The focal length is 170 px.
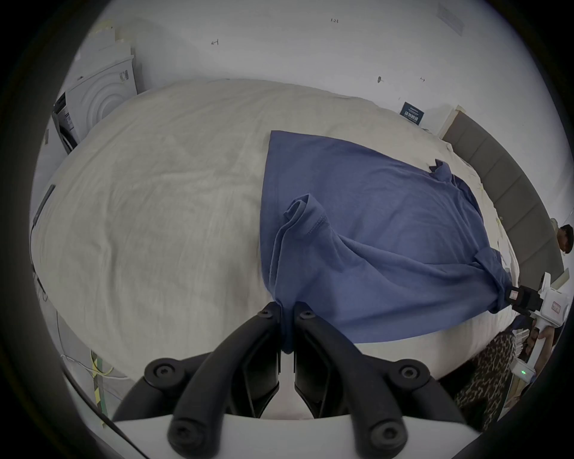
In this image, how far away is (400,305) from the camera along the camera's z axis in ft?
0.502

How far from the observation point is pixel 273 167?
9.71 inches

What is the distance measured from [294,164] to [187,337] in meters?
0.264

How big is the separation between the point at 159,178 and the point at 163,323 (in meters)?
0.212

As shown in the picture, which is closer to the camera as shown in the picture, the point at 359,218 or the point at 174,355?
the point at 174,355

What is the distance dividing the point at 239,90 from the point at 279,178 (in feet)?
1.871

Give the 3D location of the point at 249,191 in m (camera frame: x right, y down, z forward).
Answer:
(-0.050, -0.051, 0.220)

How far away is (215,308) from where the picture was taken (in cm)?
14.3

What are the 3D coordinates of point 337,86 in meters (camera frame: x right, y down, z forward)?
(0.296, -0.844, 0.736)

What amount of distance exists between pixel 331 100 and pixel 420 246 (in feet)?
2.144

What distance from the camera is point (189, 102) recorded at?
15.52 inches

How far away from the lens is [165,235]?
0.170m

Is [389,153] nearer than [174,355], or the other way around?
[174,355]

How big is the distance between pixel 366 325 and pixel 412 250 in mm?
134

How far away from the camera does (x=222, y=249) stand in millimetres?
175

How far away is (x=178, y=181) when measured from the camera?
21.4 centimetres

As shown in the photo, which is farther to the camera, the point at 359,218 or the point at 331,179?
the point at 331,179

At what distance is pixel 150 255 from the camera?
155 mm

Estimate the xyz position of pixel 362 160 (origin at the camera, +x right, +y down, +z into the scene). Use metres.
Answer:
(0.144, -0.132, 0.288)

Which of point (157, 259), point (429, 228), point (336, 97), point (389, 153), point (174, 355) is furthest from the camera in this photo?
point (336, 97)

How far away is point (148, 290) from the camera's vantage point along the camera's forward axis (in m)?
0.135

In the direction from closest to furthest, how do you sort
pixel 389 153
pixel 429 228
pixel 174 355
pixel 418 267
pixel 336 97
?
1. pixel 174 355
2. pixel 418 267
3. pixel 429 228
4. pixel 389 153
5. pixel 336 97

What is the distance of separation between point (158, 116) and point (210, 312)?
1.829ft
